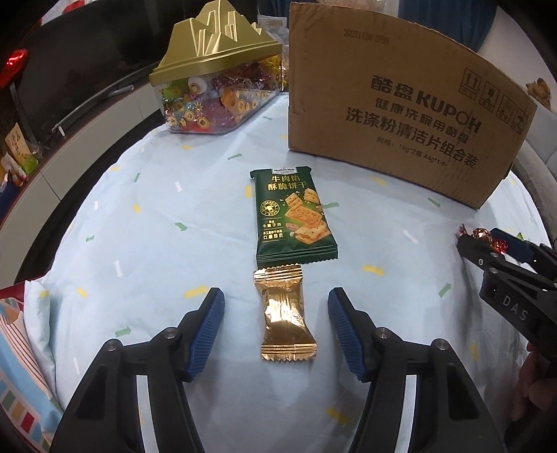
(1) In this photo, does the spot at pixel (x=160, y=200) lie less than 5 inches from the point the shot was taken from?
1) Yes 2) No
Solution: 2
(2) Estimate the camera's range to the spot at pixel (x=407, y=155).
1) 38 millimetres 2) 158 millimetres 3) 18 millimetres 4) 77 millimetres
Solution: 2
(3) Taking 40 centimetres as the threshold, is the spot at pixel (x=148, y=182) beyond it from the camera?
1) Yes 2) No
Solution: 2
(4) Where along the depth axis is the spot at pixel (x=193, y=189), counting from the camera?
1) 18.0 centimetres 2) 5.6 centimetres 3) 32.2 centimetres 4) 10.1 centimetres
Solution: 1
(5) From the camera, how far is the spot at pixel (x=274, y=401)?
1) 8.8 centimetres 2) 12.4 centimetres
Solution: 1
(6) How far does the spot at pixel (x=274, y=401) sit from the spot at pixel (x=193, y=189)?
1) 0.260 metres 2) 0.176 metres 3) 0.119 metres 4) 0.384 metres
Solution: 2
